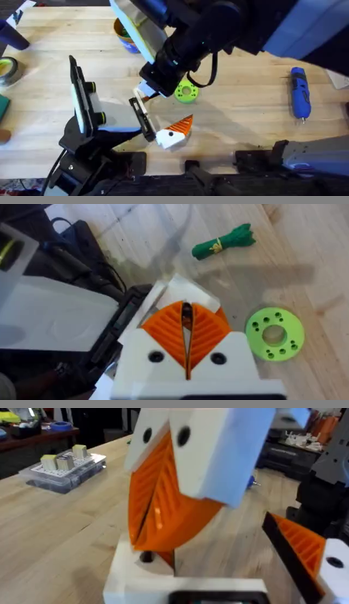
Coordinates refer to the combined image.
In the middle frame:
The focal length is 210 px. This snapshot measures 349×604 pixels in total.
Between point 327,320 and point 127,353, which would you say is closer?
point 127,353

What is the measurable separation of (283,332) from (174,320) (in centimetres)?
27.8

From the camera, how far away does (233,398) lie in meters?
0.090

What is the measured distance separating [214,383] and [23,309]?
134 mm

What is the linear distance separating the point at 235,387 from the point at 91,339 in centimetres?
14.8

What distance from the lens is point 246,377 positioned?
103mm

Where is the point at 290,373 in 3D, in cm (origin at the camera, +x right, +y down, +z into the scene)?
(20.4, 12.7, 36.9)

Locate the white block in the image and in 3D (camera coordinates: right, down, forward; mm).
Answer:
(187,292), at (13, -9, 203)

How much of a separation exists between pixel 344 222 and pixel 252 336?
0.223 meters

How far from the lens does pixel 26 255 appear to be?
12.9 cm

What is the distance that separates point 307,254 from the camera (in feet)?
1.095

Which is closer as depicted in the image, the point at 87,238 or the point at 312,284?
the point at 312,284

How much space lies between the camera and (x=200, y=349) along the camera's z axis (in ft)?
0.423

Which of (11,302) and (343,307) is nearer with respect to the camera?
(11,302)

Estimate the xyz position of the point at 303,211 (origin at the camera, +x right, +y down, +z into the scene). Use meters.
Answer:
(0.201, -0.141, 0.326)

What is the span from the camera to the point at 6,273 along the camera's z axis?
0.126 metres

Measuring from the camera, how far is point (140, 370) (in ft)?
0.364

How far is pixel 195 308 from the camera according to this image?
16.6cm
